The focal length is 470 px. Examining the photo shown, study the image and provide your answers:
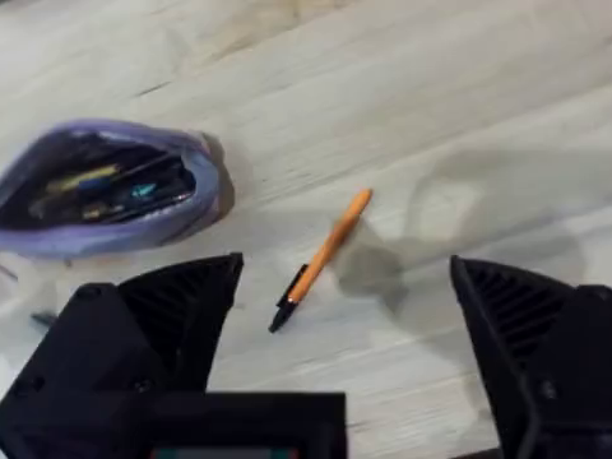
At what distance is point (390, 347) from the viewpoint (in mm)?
390

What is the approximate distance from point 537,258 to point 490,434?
148 millimetres

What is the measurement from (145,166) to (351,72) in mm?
192

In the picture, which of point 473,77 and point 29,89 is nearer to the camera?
point 473,77

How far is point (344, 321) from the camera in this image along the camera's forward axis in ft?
1.311

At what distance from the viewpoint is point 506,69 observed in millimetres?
360

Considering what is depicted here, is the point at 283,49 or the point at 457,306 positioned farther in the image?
the point at 283,49

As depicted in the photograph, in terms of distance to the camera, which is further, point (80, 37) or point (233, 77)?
point (80, 37)

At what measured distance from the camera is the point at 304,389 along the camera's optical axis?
1.344 ft

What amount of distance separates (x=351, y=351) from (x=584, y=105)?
273mm

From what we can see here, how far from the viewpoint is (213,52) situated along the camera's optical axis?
42.4 cm

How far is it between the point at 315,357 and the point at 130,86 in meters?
0.302

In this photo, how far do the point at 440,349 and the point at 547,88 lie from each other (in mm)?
227

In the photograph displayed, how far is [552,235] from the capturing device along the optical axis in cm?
35.4

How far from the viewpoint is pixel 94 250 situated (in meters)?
0.372

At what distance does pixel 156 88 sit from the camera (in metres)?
0.439

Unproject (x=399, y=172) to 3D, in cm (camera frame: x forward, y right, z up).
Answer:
(38.4, 7.8, 4.7)

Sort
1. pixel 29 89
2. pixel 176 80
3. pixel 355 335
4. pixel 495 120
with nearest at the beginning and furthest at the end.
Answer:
1. pixel 495 120
2. pixel 355 335
3. pixel 176 80
4. pixel 29 89

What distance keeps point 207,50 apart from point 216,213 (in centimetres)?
14.8

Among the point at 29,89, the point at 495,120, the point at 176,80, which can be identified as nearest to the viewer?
the point at 495,120

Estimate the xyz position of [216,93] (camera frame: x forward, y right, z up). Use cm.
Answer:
(42.4, -8.0, 12.2)

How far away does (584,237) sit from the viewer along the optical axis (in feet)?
1.144

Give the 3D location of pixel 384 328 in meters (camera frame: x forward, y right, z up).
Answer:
(0.391, 0.066, -0.084)
